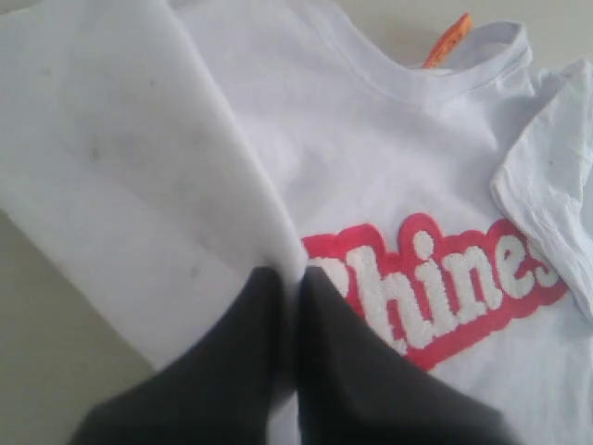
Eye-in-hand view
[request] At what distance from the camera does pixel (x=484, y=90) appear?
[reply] The camera is 0.319 metres from pixel (x=484, y=90).
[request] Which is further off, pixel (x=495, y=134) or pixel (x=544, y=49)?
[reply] The more distant is pixel (x=544, y=49).
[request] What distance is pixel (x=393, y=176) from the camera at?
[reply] I'd estimate 0.275 metres.
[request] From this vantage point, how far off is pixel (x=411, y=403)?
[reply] Roughly 0.064 metres from the viewpoint.
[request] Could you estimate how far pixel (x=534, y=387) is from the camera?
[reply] Roughly 0.304 metres.
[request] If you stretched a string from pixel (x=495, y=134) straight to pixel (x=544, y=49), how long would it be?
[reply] About 0.134 metres, straight-line.
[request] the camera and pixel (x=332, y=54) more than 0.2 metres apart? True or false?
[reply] True.
